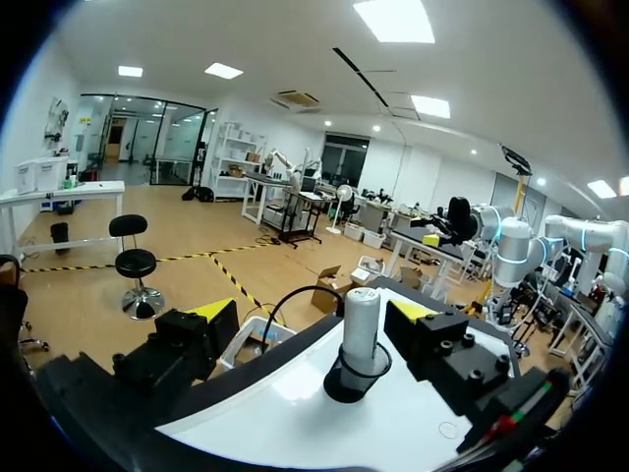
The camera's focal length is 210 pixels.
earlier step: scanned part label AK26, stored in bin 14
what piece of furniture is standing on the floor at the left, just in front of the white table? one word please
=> stool
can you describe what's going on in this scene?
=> this is a bright lab or workshop with a wood-coloured floor, white walls and several work tables and robot arms. in the foreground, a gripper with black and yellow fingers is open around a white cylindrical object standing in a black holder on a white surface. yellow and black tape marks out parts of the floor behind it.
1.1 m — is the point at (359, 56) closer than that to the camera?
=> Nope.
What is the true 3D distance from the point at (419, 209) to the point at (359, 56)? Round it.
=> Roughly 3.0 m.
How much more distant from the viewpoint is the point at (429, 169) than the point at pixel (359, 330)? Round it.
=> Roughly 4.1 m.
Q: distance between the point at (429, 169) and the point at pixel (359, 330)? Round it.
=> Roughly 5.2 m.
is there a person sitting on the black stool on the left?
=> no, the stool is empty.
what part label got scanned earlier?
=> the part label scanned earlier was AK26.
